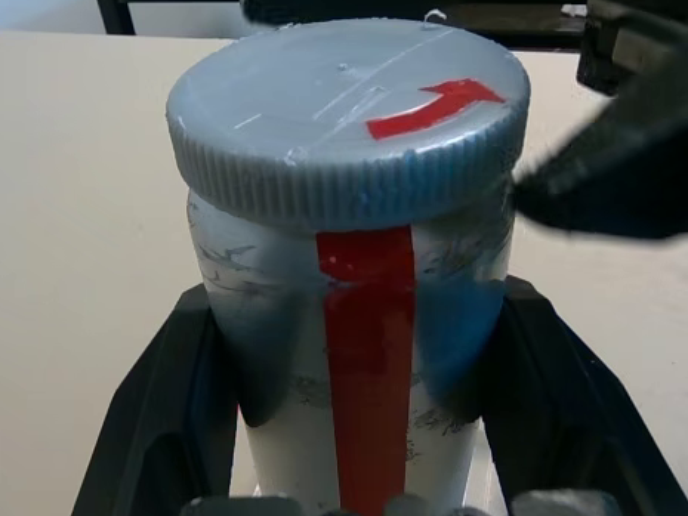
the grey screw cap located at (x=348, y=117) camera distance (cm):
7.5
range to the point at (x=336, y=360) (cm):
8.6
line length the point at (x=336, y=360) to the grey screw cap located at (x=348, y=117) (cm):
3.5
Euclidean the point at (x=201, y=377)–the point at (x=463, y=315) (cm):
4.0
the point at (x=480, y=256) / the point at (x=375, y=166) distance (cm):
2.4
